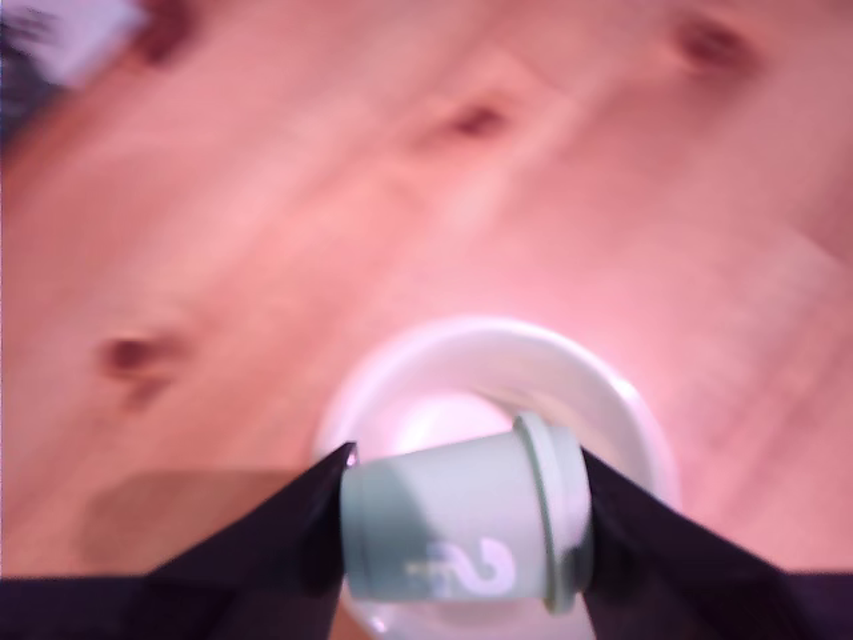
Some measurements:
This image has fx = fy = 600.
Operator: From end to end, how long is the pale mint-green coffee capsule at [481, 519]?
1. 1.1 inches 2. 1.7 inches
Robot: 2
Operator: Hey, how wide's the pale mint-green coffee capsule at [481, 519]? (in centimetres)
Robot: 2.7 centimetres
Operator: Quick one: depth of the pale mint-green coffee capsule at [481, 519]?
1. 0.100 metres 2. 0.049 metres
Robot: 1
